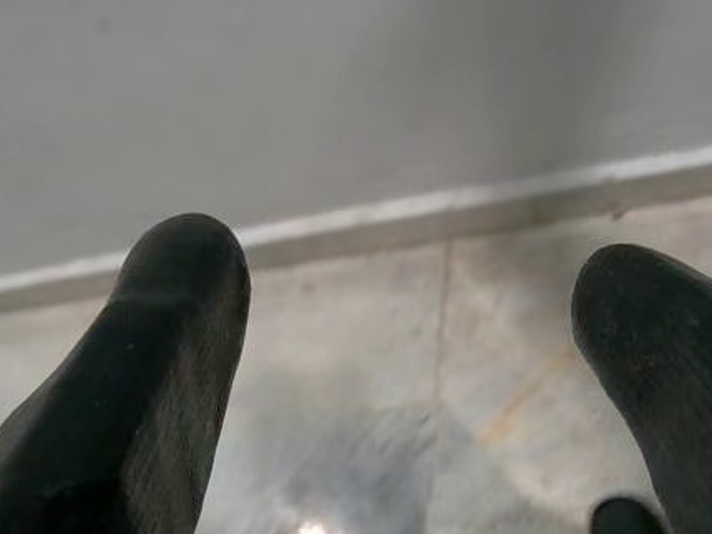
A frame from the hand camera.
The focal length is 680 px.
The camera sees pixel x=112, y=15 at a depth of thirty-nine centimetres.
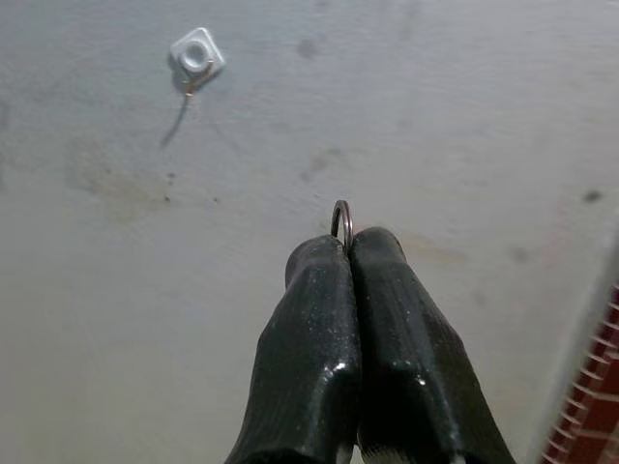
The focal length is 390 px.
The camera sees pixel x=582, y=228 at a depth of thirty-nine centimetres.
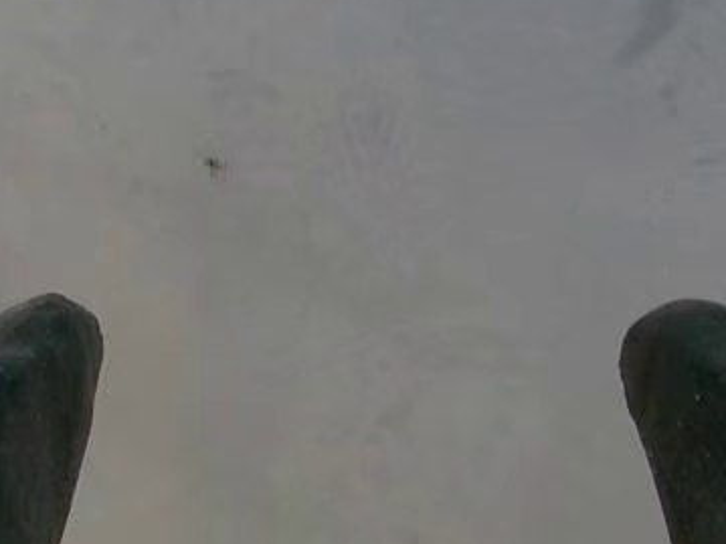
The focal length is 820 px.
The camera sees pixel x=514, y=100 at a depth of thirty-nine centimetres.
